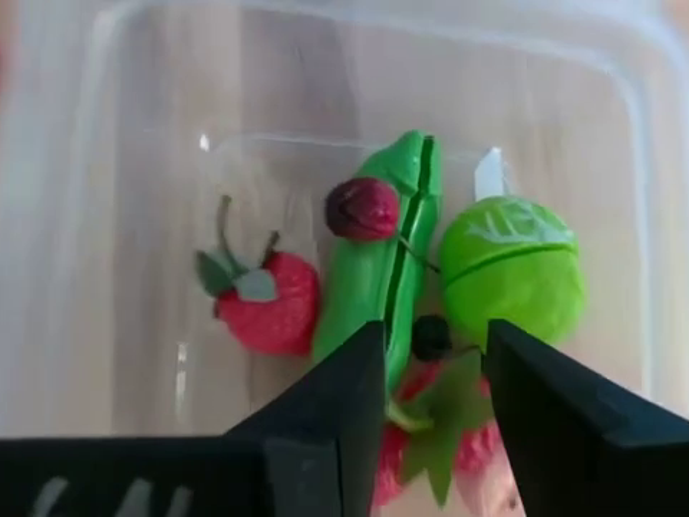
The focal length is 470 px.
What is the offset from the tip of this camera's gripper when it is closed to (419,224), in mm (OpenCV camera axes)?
(0, -29, 35)

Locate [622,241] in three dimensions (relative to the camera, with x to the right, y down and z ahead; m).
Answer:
(0.117, -0.007, 0.182)

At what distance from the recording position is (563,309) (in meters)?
0.13

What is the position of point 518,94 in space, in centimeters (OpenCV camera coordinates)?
(7.3, -6.9, 18.7)

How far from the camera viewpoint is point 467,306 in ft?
0.45

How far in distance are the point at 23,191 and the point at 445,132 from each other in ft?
0.49

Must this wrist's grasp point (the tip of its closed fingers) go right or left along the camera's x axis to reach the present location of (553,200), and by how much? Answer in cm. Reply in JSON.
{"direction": "right", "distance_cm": 6.3}

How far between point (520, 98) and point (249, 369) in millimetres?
151

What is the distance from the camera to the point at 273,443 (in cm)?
3.9

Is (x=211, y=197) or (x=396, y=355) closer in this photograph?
(x=396, y=355)

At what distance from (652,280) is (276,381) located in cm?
15.7

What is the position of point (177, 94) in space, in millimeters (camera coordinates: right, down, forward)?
(-60, -59, 175)

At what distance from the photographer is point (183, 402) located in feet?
0.53

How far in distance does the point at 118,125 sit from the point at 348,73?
3.33 inches

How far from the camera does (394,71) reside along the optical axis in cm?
18.3

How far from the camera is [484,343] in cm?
13.7

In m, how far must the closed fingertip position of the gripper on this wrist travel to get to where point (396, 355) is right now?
0.03

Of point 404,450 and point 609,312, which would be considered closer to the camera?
point 404,450

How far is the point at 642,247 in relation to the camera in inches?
7.20

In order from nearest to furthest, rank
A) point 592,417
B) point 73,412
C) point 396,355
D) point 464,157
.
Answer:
point 592,417 < point 396,355 < point 73,412 < point 464,157

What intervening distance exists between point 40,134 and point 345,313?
12.2 centimetres

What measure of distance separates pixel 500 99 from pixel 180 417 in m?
0.17

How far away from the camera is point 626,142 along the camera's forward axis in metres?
0.19

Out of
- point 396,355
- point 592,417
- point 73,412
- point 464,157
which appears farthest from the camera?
point 464,157

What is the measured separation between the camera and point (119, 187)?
0.555 ft

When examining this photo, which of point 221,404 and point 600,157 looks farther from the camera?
point 600,157

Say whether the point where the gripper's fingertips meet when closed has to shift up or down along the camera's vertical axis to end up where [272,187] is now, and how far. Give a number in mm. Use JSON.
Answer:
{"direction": "up", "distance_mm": 45}
